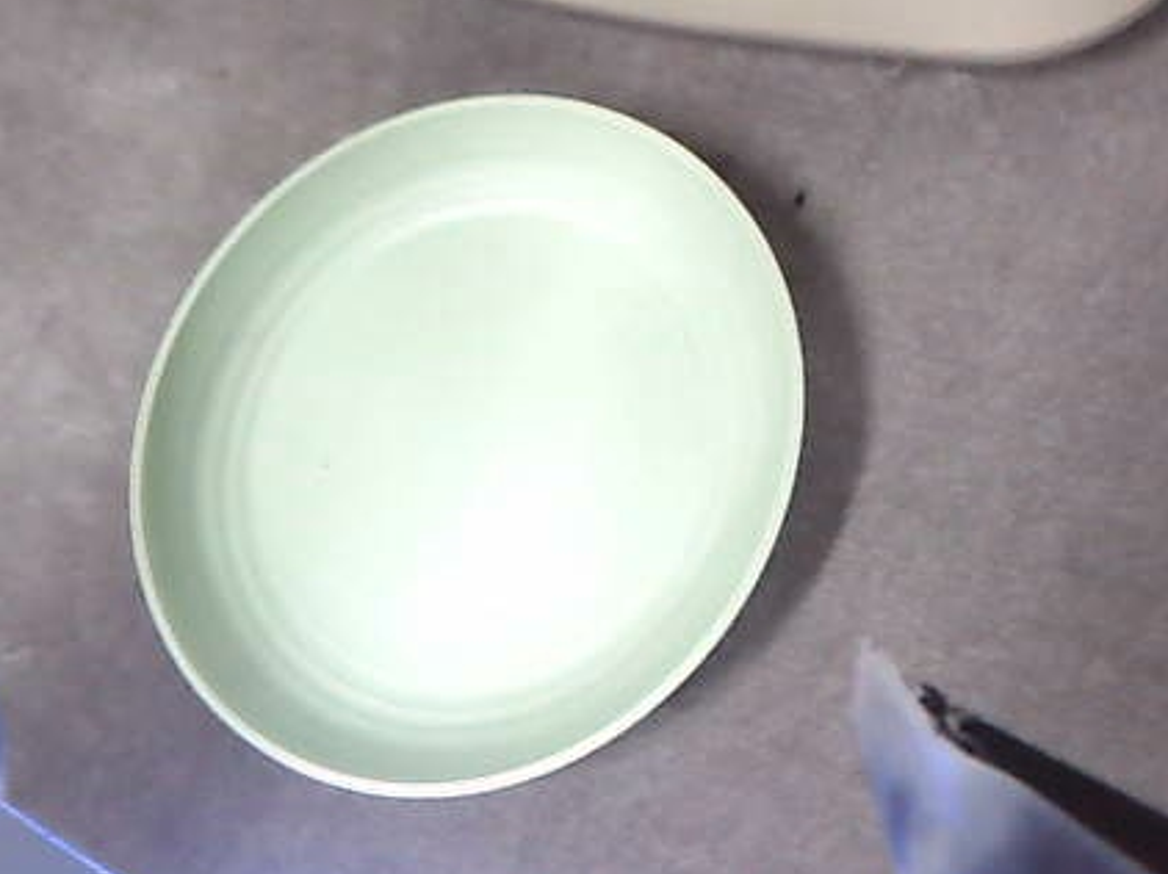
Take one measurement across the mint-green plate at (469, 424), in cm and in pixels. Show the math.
Real size: about 19.3 cm
Edges: (208, 703), (723, 189)
Apparent size = sqrt((723 - 208)^2 + (703 - 189)^2) = 728 px
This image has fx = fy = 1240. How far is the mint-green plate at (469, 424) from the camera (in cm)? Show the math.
Depth = focal length * real size / apparent size = 1240 * 19.3 / 728 = 32.9 cm
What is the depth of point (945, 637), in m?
0.294
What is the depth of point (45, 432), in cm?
42.5
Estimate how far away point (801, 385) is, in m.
0.299
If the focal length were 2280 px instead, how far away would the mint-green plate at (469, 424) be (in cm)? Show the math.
Depth = focal length * real size / apparent size = 2280 * 19.3 / 728 = 60.4 cm
